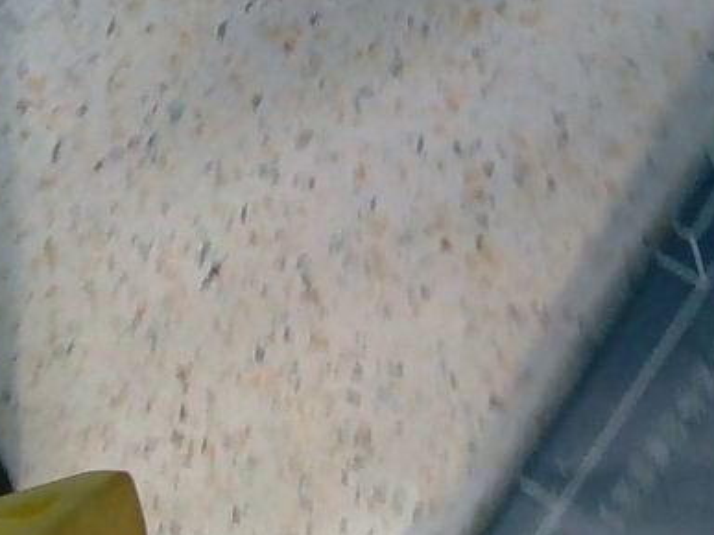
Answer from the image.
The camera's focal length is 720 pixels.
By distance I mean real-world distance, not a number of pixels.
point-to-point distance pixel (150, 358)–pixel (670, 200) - 4.6 inches
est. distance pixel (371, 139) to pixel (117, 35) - 2.4 inches
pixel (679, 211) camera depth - 4.5 inches
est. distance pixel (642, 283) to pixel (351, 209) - 2.2 inches
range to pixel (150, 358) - 6.8 inches
